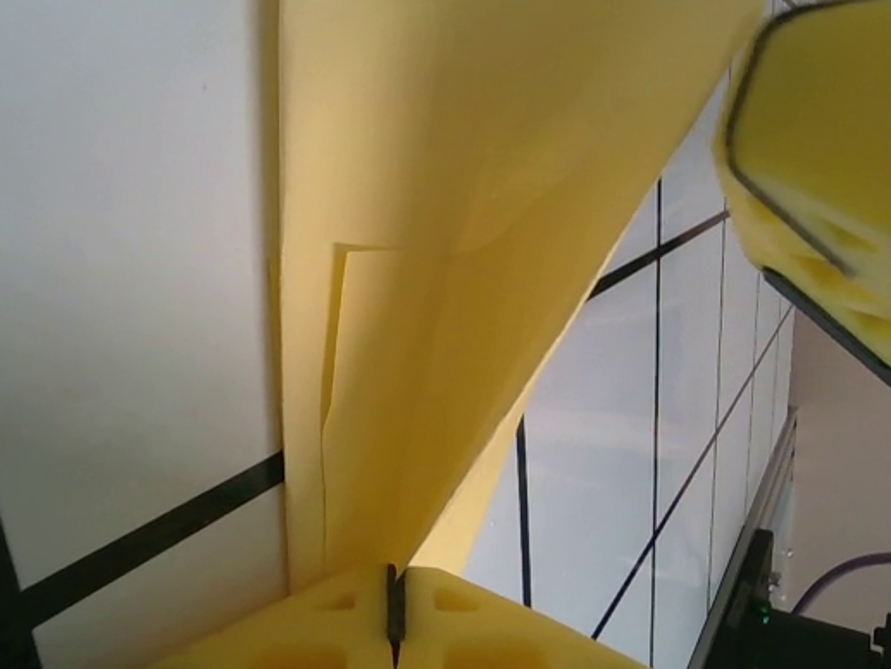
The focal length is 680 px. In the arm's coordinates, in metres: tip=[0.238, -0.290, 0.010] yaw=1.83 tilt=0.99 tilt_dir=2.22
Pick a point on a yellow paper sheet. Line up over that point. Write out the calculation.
Yellow paper sheet: pixel (490, 90)
Going straight down, the gripper lands at: (350, 584)
Gap right in the picture ≈ 0.031 m
Gap up in the picture ≈ 0.074 m
Picture right, in the arm's axes = (cos(yaw), sin(yaw)) = (cos(1.83), sin(1.83)) = (-0.256, 0.967)
Picture up, in the arm's axes = (-sin(yaw), cos(yaw)) = (-0.967, -0.256)
Move = gap right × picture right + gap up × picture up = 0.031 × (-0.256, 0.967) + 0.074 × (-0.967, -0.256) = (-0.079, 0.011) m
Goal = tip + move = (0.238, -0.290) + (-0.079, 0.011) = (0.159, -0.279) m
Distance to move = √((-0.079)² + 0.011²) = 0.080 m
Already lined up (within 0.02 m)? 0.080 ≥ 0.02, so no
